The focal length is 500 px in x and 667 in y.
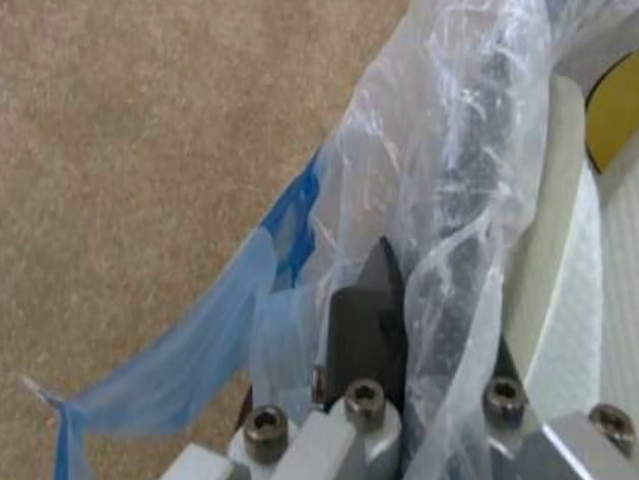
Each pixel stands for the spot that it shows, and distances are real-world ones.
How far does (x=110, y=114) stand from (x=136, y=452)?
0.679ft

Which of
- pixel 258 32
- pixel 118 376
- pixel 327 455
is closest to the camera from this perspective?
pixel 327 455

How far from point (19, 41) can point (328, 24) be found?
0.906 feet

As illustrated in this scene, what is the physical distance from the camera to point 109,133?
16.08 inches

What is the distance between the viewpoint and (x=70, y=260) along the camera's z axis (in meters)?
0.360

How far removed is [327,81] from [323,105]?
2.4cm

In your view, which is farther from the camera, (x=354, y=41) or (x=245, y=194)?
(x=354, y=41)

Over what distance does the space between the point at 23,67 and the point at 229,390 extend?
25.9cm

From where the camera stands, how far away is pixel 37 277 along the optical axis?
0.351 metres

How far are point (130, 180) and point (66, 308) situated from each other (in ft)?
0.290

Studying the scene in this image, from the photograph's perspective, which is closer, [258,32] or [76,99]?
[76,99]

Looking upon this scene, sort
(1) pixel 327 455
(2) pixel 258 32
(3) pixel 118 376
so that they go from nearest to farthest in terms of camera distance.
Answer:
(1) pixel 327 455 < (3) pixel 118 376 < (2) pixel 258 32

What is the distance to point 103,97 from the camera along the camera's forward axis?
422mm

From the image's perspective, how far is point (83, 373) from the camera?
331 millimetres

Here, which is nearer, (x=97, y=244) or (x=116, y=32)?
(x=97, y=244)

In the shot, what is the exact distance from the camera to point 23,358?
1.077 ft

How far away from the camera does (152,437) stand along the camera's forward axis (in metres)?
0.326

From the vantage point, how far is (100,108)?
417 mm

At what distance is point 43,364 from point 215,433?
11.5cm

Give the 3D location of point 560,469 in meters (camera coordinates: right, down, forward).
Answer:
(0.041, 0.029, 0.080)

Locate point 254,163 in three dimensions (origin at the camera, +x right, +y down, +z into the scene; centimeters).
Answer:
(-5.3, -4.8, 42.6)

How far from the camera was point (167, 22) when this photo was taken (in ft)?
1.544

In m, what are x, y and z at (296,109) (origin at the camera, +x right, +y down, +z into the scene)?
(-0.020, -0.089, 0.464)
